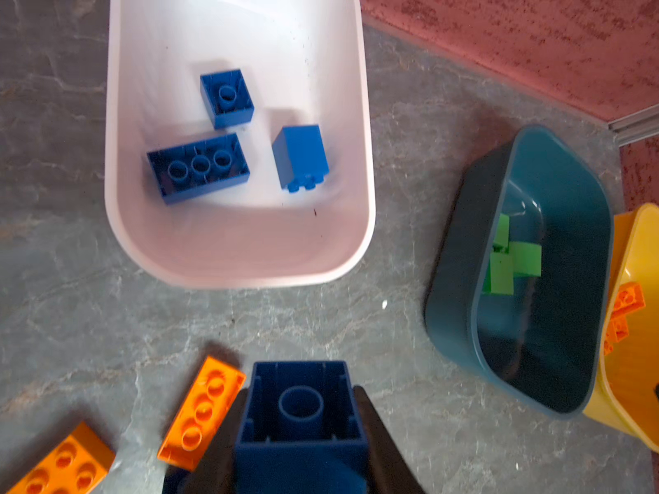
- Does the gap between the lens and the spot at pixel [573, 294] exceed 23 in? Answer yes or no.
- no
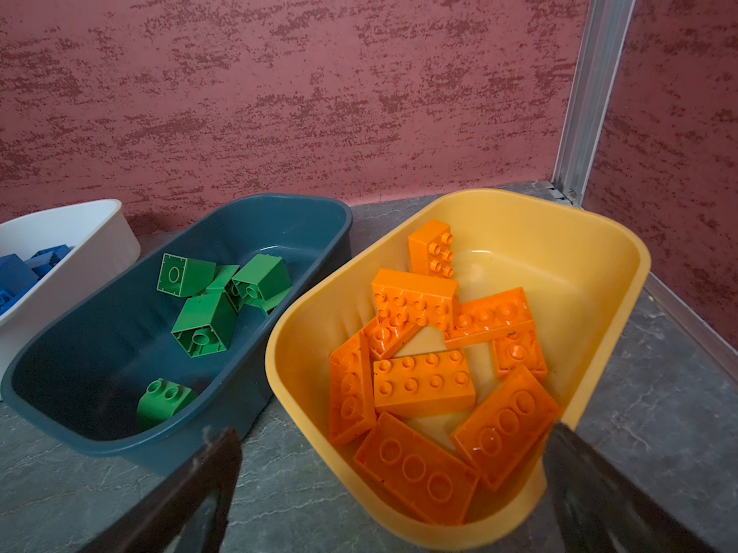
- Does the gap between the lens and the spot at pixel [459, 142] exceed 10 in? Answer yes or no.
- yes
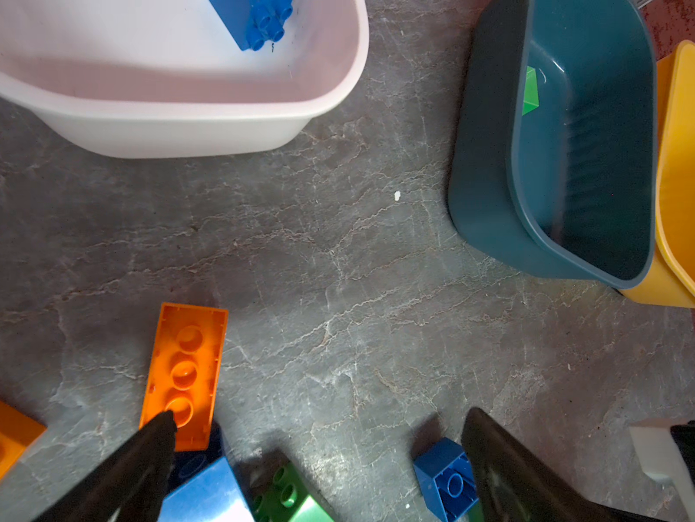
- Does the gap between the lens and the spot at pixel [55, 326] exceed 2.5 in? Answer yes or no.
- yes
